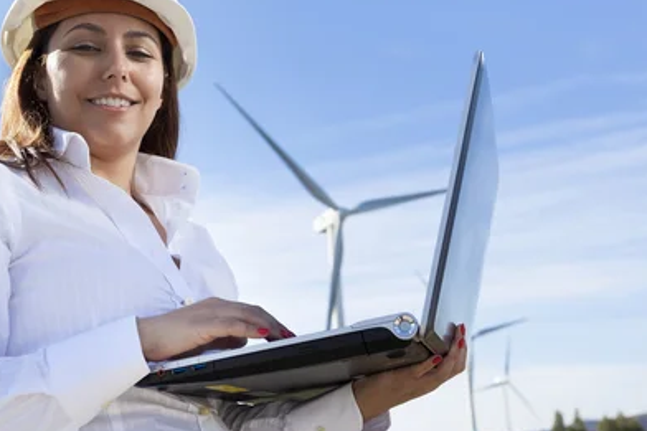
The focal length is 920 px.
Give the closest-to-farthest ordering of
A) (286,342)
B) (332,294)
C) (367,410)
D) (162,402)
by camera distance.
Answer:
(286,342) < (162,402) < (367,410) < (332,294)

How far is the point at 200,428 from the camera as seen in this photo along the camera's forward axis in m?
2.10

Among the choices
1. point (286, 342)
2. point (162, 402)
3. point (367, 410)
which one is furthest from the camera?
point (367, 410)

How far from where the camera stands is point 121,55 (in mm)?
2444

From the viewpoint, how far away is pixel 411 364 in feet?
7.07

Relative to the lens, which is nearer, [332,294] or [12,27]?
[12,27]

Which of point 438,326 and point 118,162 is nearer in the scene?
point 438,326

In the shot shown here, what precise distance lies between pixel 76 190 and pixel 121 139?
244mm

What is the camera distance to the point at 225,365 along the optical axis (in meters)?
1.78

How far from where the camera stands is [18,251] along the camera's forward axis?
2.04m

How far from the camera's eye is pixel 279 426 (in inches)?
97.6

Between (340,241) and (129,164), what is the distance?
67.0ft

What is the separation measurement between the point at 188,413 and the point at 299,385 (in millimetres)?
274

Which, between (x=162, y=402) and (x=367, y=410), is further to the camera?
(x=367, y=410)

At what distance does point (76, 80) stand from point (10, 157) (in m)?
0.29

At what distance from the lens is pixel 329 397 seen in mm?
2448

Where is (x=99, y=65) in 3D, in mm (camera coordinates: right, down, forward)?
(-597, -401, 2429)

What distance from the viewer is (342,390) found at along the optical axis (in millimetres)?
2428

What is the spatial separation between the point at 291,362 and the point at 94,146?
1.01 meters

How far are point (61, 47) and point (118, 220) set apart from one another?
0.51m

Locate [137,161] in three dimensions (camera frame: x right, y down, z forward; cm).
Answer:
(-58, -17, 287)

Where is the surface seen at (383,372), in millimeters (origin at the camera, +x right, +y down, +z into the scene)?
(149, 388, 2287)

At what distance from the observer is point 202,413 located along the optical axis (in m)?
2.15
